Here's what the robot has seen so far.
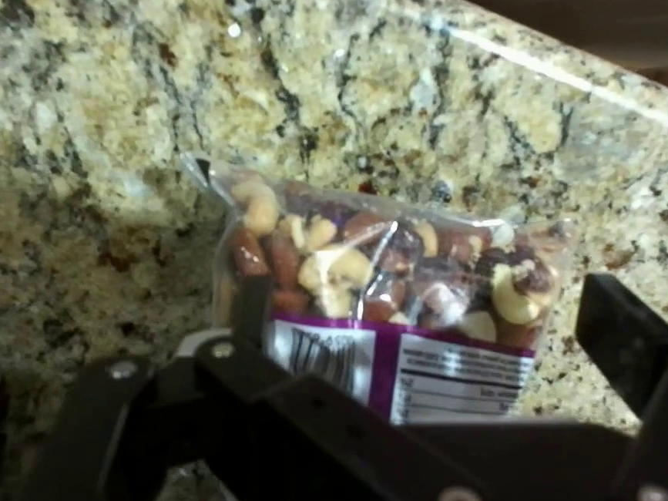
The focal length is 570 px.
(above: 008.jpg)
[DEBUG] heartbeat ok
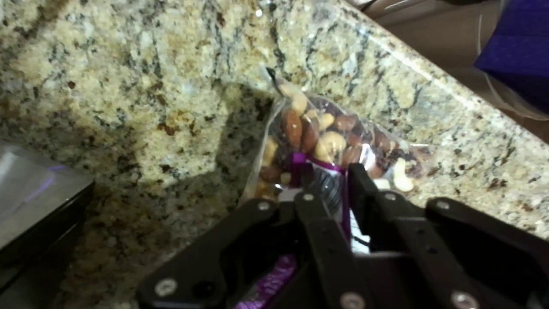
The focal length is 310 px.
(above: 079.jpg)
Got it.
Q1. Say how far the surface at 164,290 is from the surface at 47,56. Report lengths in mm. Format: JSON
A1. {"value_mm": 193}

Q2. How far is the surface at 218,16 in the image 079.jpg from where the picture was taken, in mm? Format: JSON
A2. {"value_mm": 200}

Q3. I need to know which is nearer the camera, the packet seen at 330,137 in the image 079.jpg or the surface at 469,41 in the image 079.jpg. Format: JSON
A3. {"value": "packet seen at 330,137 in the image 079.jpg"}

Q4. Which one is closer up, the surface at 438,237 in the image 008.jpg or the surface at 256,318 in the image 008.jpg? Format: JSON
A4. {"value": "surface at 256,318 in the image 008.jpg"}

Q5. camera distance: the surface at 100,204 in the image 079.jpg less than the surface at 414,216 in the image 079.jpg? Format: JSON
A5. {"value": false}

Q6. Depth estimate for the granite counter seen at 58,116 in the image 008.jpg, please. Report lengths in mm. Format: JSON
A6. {"value_mm": 198}

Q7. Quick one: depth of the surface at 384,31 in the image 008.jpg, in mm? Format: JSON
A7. {"value_mm": 195}

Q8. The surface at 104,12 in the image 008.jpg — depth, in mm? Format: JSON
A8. {"value_mm": 188}

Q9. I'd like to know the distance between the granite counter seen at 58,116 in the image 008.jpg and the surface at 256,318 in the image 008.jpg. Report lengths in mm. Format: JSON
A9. {"value_mm": 122}

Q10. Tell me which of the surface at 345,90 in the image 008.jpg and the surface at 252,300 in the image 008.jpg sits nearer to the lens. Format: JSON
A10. {"value": "surface at 252,300 in the image 008.jpg"}

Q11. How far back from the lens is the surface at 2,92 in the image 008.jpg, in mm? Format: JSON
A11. {"value_mm": 194}

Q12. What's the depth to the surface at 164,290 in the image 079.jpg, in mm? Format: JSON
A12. {"value_mm": 80}

